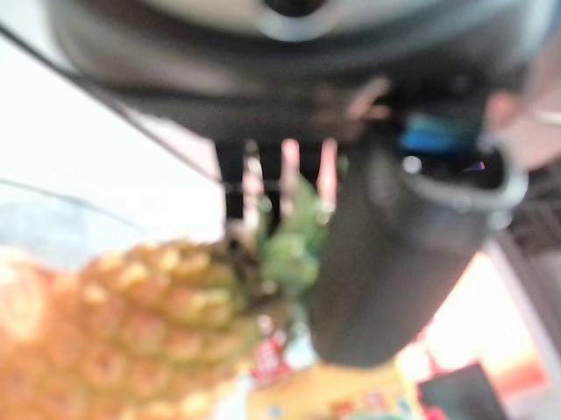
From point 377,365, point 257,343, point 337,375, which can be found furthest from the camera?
point 337,375

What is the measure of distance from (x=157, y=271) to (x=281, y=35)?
9.1 centimetres

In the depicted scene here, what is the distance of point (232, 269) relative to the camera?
0.378 feet

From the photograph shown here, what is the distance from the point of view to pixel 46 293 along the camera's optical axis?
8.7 centimetres

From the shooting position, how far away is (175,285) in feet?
0.333

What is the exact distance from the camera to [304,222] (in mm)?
119

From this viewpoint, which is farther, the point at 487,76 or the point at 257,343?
the point at 257,343

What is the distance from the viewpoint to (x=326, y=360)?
3.36 inches

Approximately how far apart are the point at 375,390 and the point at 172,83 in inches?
13.38

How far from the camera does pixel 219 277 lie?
11.1 centimetres

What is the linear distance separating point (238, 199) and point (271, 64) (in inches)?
3.52

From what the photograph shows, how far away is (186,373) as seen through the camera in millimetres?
97

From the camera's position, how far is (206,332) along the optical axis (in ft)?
0.341

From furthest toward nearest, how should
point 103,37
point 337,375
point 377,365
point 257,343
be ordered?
point 337,375
point 257,343
point 377,365
point 103,37

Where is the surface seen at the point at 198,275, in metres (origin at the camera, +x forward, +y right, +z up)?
(0.108, -0.039, -0.022)

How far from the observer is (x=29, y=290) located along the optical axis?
0.088m

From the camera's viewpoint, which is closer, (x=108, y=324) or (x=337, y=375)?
(x=108, y=324)

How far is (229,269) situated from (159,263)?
0.089 feet

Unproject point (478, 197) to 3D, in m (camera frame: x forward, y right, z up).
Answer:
(0.043, 0.030, 0.004)

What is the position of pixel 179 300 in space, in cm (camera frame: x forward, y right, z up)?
(9.9, -4.3, -3.0)

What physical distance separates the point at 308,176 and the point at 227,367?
0.295 feet

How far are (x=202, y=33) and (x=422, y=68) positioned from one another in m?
0.036
